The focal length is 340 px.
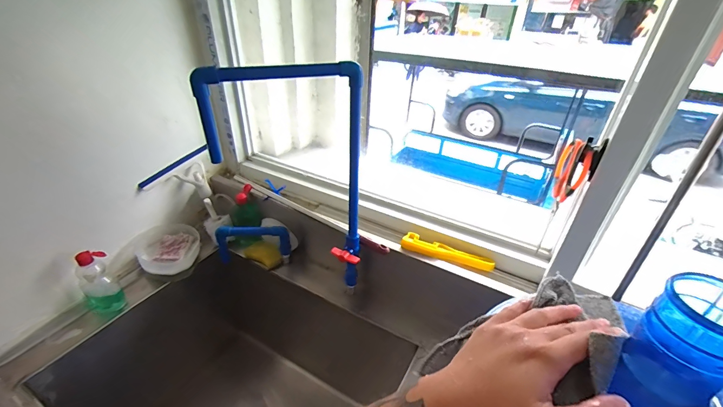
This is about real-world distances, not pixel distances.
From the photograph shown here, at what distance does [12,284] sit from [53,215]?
155mm

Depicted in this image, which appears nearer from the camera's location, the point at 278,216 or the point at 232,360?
the point at 278,216

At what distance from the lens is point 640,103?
1.520ft

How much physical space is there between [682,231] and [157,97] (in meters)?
2.484

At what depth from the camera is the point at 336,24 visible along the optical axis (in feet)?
3.357

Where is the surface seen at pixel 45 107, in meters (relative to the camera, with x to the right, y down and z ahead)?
(-0.541, -0.164, 0.579)

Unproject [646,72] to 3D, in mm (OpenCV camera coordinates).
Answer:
(376, -172, 447)

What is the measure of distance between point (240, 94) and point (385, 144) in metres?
1.131

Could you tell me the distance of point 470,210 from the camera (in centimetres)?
129.4

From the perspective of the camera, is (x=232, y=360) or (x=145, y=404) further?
(x=232, y=360)

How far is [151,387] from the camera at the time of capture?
89.6 centimetres

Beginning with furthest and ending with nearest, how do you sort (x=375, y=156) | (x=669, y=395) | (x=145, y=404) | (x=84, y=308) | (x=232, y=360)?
1. (x=375, y=156)
2. (x=232, y=360)
3. (x=145, y=404)
4. (x=84, y=308)
5. (x=669, y=395)

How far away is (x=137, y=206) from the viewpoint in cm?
83.2

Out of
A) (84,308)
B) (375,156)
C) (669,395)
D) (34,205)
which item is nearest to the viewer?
(669,395)

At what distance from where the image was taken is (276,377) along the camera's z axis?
1.057m

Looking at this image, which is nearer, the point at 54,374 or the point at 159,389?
the point at 54,374

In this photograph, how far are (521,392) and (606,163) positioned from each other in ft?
1.400

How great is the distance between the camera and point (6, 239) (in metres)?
0.599

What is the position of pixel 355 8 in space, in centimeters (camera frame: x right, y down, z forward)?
(-1.8, -60.6, 105.2)

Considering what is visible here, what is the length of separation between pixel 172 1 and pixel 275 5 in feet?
0.878

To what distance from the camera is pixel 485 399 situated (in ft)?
0.796

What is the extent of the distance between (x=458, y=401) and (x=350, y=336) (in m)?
0.930

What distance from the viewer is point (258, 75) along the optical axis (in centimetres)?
48.7
